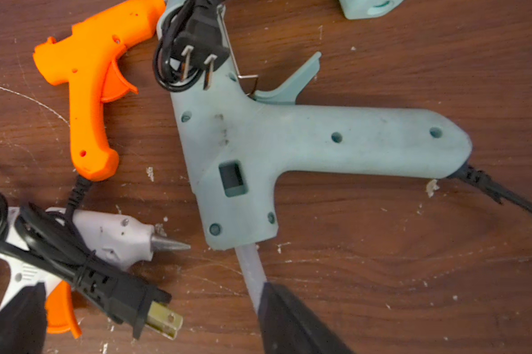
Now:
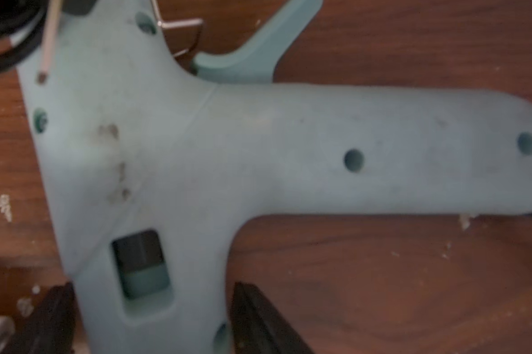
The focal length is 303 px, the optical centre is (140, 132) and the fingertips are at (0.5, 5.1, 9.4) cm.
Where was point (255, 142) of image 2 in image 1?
[283, 126]
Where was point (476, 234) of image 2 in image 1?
[439, 200]
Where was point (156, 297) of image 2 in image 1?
[239, 188]
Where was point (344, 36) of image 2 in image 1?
[339, 85]
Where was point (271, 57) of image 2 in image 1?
[294, 93]
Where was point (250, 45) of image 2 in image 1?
[281, 87]
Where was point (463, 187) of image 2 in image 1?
[400, 153]
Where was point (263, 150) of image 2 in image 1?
[289, 131]
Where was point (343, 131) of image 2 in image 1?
[330, 123]
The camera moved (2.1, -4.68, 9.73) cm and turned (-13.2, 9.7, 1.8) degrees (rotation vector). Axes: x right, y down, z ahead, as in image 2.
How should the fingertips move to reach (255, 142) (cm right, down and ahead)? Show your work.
In image 1: (283, 126)
Lens distortion: small
Without the rotation = (283, 126) rotated by (13.2, -9.7, -1.8) degrees = (226, 53)
Parallax in y = 53 - 142 = -89 px
Pixels from centre = 53 - 132 = -79 px
Depth = (focal length * move down - pixels from centre * move ahead) / parallax = (303 * (-4.68) - (-79) * 9.73) / (-89) = (-1418.04 - (-768.67)) / (-89) = -649.37 / (-89) = 7.3 cm
Right of the camera = (x - centre x) * depth / focal length = (255 - 140) * 7.3 / 303 = 2.8 cm
Down from the camera = (y - centre y) * depth / focal length = (142 - 132) * 7.3 / 303 = 0.2 cm
Offset = (right, down, depth) - fingertips = (2.8, 0.2, 7.3) - (0.5, 5.1, 9.4) = (2.3, -4.9, -2.1) cm
Between the fingers? no
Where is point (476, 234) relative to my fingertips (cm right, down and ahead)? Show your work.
In image 1: (439, 200)
Lens distortion: small
Without the rotation = (439, 200) rotated by (13.2, -9.7, -1.8) degrees = (348, 118)
Parallax in x = 348 - 476 = -128 px
Pixels from centre = 348 - 140 = 208 px
Depth = (focal length * move right - pixels from centre * move ahead) / parallax = (303 * 2.1 - 208 * 9.73) / (-128) = (636.3 - 2023.84) / (-128) = -1387.54 / (-128) = 10.8 cm
Right of the camera: about 12.0 cm
Down from the camera: about 3.4 cm
Offset = (right, down, depth) - fingertips = (12.0, 3.4, 10.8) - (0.5, 5.1, 9.4) = (11.5, -1.7, 1.4) cm
Between the fingers? no
